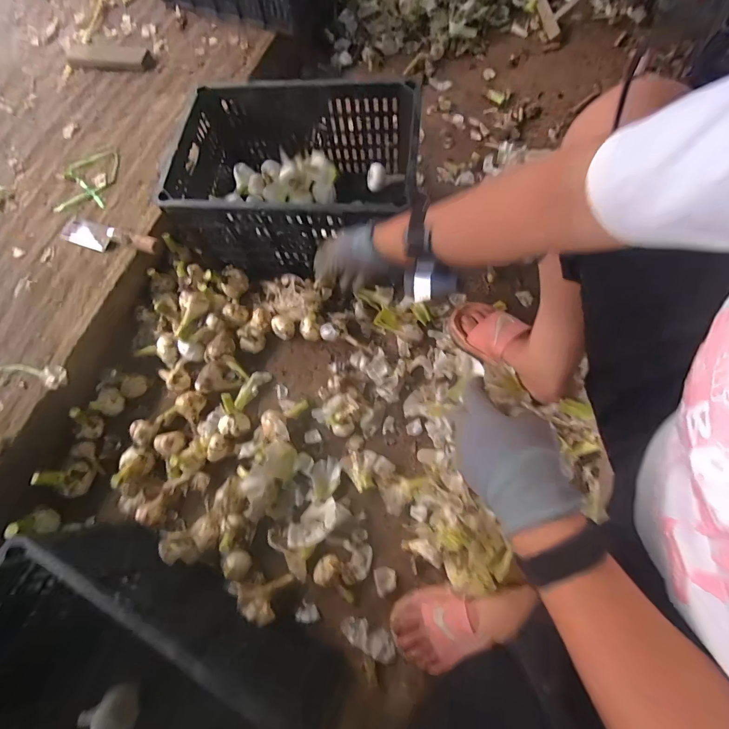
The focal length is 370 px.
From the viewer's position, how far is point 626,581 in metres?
0.259

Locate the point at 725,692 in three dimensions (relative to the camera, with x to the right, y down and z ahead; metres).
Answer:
(0.204, 0.185, 0.210)

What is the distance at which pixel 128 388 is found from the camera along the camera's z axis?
0.759 metres

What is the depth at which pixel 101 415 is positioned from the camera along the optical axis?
2.490ft

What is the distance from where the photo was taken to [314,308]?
2.456 ft

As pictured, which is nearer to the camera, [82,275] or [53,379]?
[53,379]

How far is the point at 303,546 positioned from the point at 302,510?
0.062 m

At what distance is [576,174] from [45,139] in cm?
118.3

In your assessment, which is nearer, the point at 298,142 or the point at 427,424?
the point at 427,424

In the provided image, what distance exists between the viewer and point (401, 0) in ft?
3.357

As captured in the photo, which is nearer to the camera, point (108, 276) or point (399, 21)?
point (108, 276)

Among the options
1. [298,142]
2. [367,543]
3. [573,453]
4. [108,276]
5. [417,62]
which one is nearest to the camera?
[573,453]

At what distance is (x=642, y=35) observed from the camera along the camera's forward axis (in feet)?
3.372

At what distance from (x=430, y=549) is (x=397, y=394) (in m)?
0.276

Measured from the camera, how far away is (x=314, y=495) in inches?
26.09

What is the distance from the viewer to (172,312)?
0.752m

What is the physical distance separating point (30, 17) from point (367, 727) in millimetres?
1821

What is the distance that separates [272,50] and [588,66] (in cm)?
83.8

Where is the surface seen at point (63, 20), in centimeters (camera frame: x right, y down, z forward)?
(-83.7, -95.7, 103.2)

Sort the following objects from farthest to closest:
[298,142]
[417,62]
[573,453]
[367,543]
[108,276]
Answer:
[417,62]
[298,142]
[108,276]
[367,543]
[573,453]

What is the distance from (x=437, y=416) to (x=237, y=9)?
3.823 ft

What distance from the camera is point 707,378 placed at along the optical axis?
20.2cm

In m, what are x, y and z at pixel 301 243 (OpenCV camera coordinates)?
(-0.121, -0.229, 0.706)
